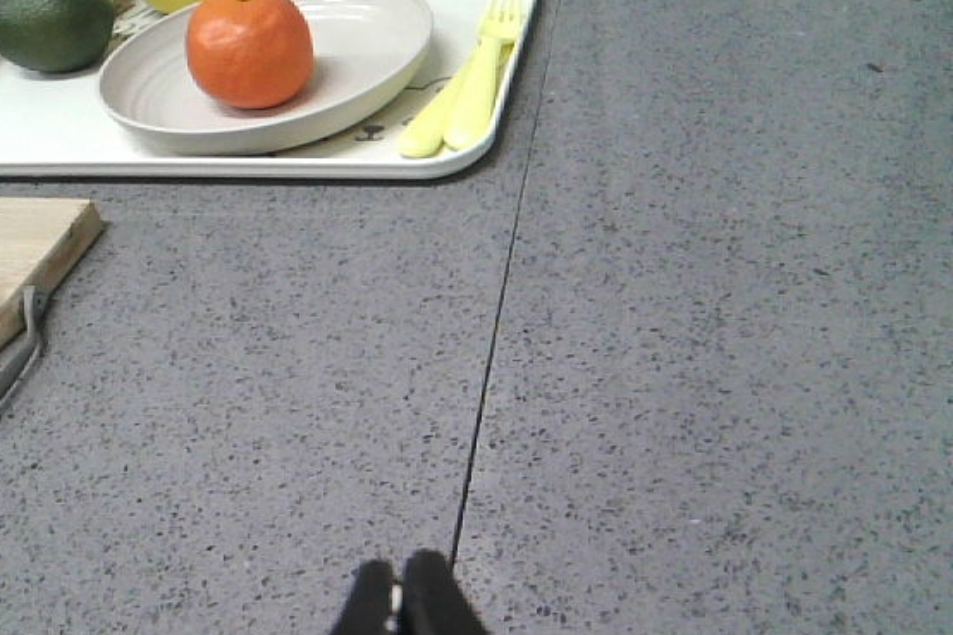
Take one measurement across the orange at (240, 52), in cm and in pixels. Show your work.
Actual span ≈ 7.0 cm
Edge pixels: (186, 52), (312, 52)
Apparent span = 312 - 186 = 126 px
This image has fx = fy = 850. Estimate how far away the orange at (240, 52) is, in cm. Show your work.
Distance from the camera = focal length · actual span / apparent span = 850 · 7.0 / 126 = 47.2 cm
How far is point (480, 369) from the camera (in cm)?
33.1
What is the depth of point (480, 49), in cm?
49.7
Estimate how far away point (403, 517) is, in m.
0.287
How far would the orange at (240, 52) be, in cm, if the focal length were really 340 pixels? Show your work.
Distance from the camera = focal length · actual span / apparent span = 340 · 7.0 / 126 = 18.9 cm
